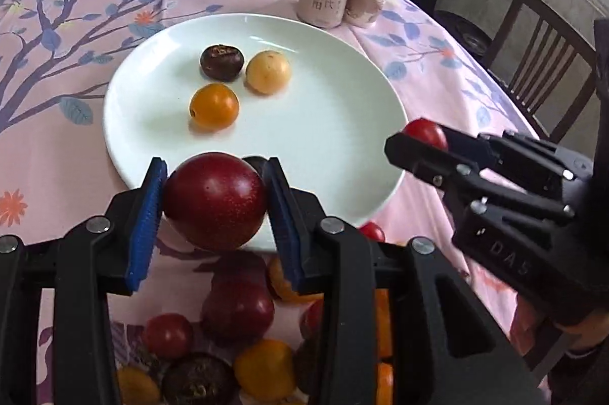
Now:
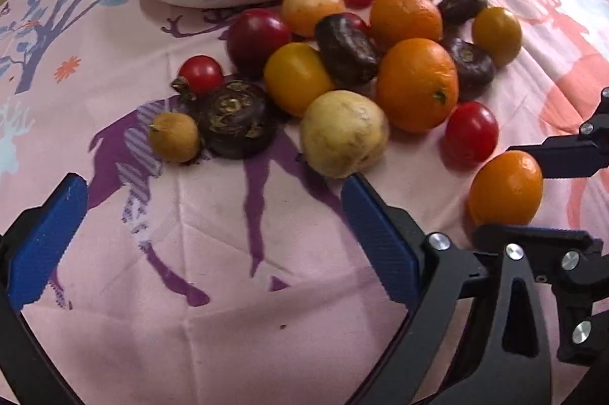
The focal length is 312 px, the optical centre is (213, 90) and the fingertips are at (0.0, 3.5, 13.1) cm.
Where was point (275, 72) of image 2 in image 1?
[247, 368]
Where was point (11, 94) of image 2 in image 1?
out of view
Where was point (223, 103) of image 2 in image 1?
[191, 386]
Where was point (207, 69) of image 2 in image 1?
[177, 334]
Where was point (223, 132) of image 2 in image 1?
out of view
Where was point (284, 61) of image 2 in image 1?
[260, 361]
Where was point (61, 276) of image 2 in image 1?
out of view
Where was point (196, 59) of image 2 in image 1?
[168, 320]
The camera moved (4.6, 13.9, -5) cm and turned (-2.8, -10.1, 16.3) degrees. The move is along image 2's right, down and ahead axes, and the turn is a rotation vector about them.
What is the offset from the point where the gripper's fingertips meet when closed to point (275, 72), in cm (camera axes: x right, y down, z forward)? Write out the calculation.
Same point in image 1: (247, 368)
Lens distortion: too large to triangulate
Depth ≈ 15.9 cm
Right of the camera = (x - centre x) * depth / focal length = (275 - 213) * 15.9 / 312 = 3.2 cm
Down from the camera = (y - centre y) * depth / focal length = (72 - 90) * 15.9 / 312 = -0.9 cm
From the fingertips = (right, down, depth) - fingertips = (3.2, -0.9, 15.9) - (0.0, 3.5, 13.1) = (3.2, -4.4, 2.8) cm
If I closed now, would that point be between the fingertips? no
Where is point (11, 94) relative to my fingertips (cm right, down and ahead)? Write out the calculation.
Same point in image 1: out of view, so can't triangulate
Depth ≈ 28.0 cm
Right of the camera ≈ -21.4 cm
Down from the camera ≈ 0.4 cm
From the fingertips = (right, down, depth) - fingertips = (-21.4, 0.4, 28.0) - (0.0, 3.5, 13.1) = (-21.4, -3.1, 14.9) cm
If I closed now, would that point be between the fingertips? no
